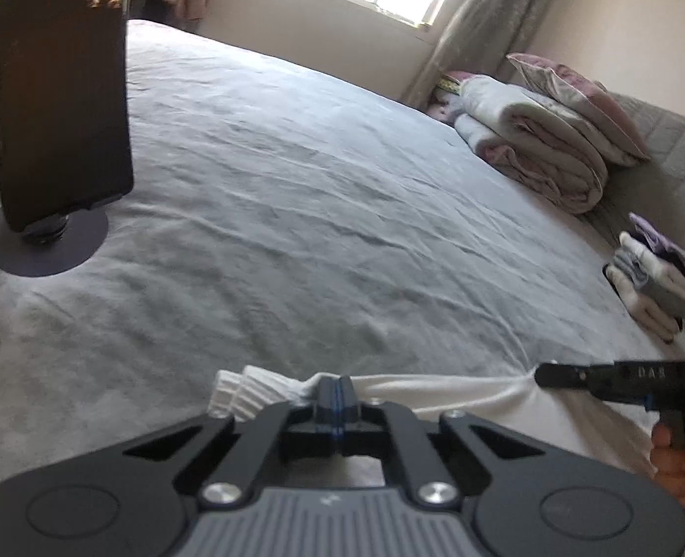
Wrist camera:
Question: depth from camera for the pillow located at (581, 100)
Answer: 0.93m or so.

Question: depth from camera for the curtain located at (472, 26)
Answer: 1.91m or so.

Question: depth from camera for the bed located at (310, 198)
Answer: 0.32m or so.

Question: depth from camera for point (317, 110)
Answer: 0.65m or so.

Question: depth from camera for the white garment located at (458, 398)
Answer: 0.19m or so.

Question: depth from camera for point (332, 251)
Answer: 0.26m or so.

